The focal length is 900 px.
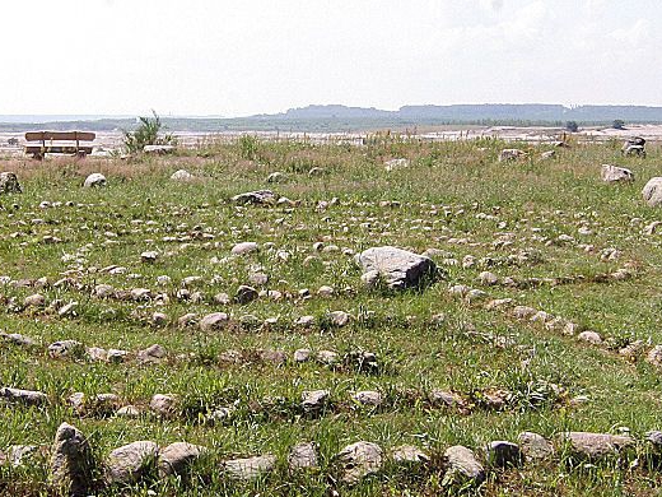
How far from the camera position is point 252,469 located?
487 centimetres

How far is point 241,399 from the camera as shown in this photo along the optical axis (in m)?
5.99

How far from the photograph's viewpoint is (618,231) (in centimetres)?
1350

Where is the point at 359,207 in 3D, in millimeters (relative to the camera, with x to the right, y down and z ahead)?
(463, -716, 15454)

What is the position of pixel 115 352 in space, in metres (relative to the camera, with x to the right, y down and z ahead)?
(-1.71, 0.82, 7.02)

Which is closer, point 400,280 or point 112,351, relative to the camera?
point 112,351

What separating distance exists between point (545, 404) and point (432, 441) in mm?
1225

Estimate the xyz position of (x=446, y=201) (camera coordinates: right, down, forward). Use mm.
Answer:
(2019, -843, 16279)

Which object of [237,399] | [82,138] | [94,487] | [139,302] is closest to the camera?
[94,487]

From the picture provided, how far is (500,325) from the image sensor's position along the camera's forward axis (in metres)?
8.29

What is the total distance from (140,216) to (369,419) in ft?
29.5

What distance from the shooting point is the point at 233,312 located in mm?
8373

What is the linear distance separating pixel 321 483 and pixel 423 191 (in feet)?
41.9

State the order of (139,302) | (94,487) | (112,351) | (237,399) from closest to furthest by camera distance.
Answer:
(94,487) < (237,399) < (112,351) < (139,302)

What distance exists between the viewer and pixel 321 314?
27.3 feet

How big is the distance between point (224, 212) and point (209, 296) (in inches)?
229

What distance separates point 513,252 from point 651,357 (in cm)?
423

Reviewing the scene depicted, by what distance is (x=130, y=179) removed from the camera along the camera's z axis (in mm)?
18650

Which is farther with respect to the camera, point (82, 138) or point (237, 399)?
point (82, 138)

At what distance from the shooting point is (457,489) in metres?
4.91

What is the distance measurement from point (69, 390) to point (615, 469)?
349 centimetres

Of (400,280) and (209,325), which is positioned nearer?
(209,325)

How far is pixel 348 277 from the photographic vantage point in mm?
9887
